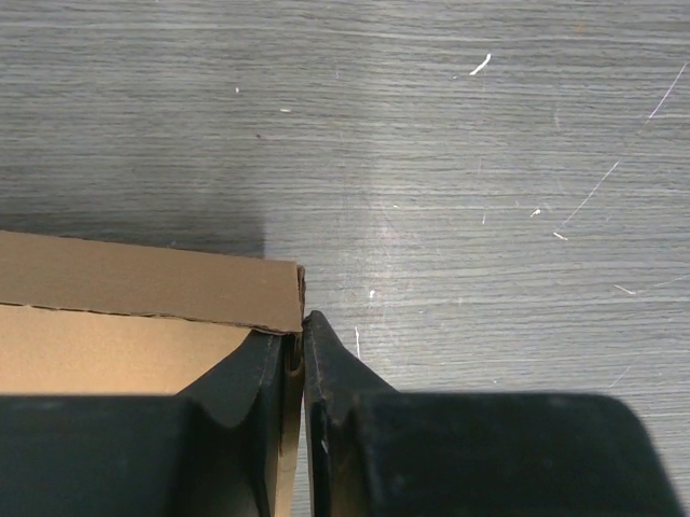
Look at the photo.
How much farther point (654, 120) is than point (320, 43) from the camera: 3.8 centimeters.
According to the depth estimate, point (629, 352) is 25.6 centimeters from the camera.
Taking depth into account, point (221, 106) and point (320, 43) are 4.9 centimeters apart.
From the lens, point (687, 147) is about 23.9 centimeters away.
